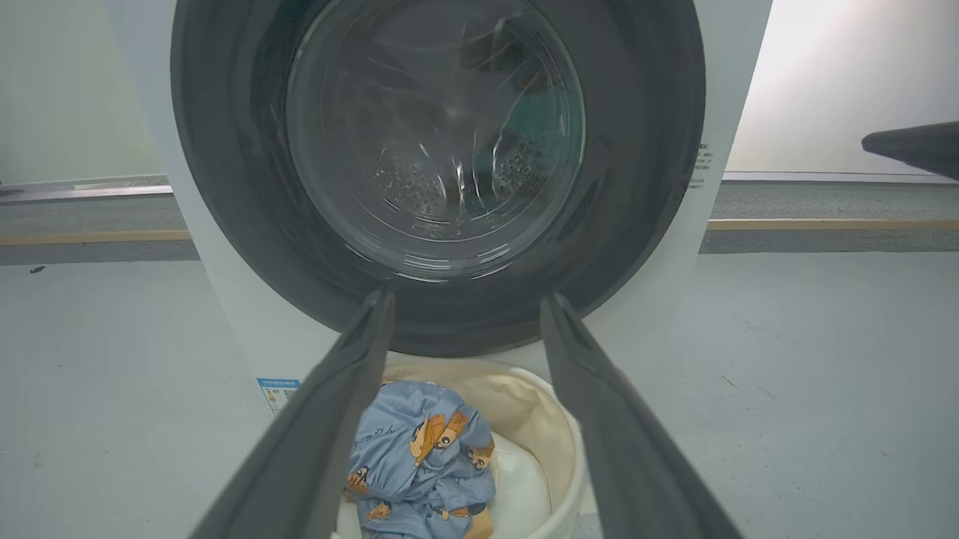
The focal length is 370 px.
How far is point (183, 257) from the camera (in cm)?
115.5
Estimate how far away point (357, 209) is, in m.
0.441
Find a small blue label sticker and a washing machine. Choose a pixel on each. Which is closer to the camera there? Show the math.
Small blue label sticker: pixel (278, 388), depth ≈ 55.6 cm
Washing machine: pixel (454, 154), depth ≈ 42.0 cm
Depths: 42.0 < 55.6
Answer: washing machine
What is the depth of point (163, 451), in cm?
60.0
